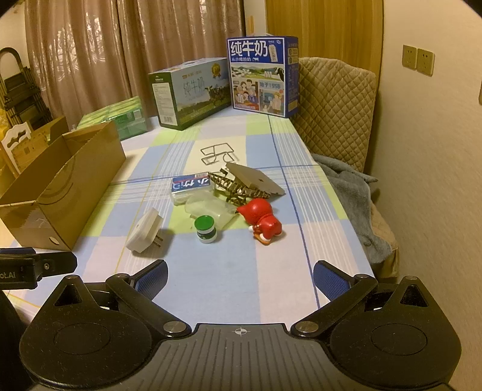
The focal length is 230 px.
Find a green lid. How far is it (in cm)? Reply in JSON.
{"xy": [203, 223], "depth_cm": 33.9}
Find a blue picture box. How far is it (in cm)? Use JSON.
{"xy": [263, 64], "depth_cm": 61.2}
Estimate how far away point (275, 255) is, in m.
0.33
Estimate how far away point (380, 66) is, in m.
0.69
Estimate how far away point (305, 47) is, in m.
0.66
